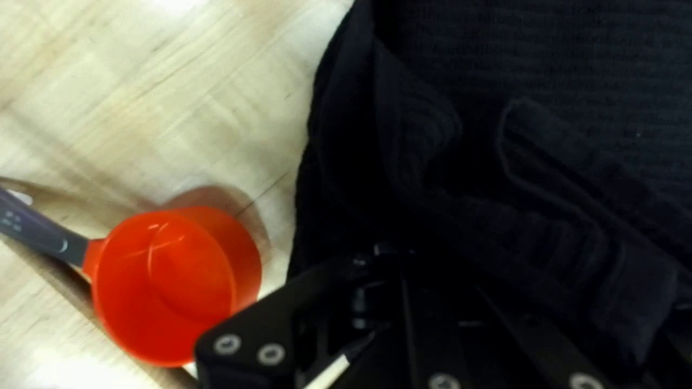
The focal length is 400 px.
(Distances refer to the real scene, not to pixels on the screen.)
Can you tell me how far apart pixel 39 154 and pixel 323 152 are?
0.432 feet

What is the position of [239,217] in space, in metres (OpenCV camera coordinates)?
(-0.053, 0.010, 0.195)

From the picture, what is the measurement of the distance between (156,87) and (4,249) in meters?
0.104

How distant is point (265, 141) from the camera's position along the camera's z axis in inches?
7.50

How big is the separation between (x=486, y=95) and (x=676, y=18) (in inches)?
3.69

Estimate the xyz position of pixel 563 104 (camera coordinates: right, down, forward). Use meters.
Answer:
(0.101, -0.043, 0.185)

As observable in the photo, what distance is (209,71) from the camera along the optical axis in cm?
18.3

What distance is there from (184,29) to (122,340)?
135 millimetres

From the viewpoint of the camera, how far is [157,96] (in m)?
0.182

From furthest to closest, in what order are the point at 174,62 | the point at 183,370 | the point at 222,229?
the point at 174,62
the point at 222,229
the point at 183,370

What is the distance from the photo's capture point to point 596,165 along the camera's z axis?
0.182 m

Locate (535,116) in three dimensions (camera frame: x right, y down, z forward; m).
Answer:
(0.085, -0.036, 0.181)

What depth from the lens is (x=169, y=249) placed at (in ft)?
0.626

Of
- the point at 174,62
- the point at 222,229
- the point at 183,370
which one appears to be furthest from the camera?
the point at 174,62

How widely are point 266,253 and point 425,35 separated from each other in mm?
129

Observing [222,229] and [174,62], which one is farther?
[174,62]

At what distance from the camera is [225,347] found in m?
0.085

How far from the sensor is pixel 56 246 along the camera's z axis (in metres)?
0.165

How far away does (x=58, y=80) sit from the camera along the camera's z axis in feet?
0.580

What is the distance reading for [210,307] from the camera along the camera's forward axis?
0.190m

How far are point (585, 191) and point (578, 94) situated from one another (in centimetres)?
4.5

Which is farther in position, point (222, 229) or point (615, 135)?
point (615, 135)
